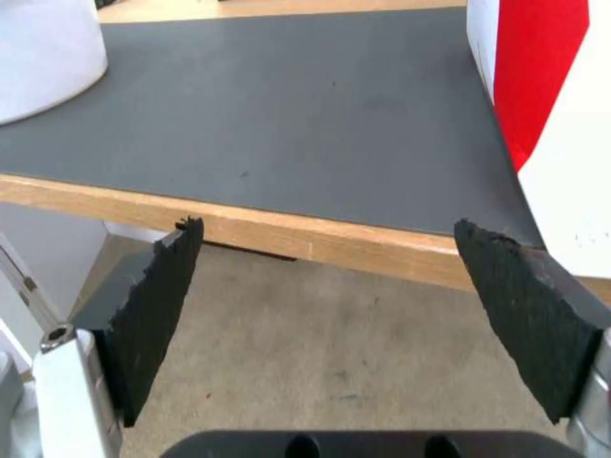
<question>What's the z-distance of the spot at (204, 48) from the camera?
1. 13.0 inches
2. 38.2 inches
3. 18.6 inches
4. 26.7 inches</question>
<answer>3</answer>
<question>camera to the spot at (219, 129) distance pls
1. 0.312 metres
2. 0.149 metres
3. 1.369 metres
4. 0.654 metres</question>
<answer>1</answer>
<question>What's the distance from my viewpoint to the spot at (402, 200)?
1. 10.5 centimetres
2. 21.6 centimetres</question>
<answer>2</answer>
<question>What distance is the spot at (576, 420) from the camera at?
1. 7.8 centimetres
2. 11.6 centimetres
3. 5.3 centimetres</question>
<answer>1</answer>
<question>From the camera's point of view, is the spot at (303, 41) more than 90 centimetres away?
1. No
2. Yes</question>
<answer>1</answer>
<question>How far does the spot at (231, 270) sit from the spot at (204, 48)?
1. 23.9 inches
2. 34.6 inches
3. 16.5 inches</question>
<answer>2</answer>
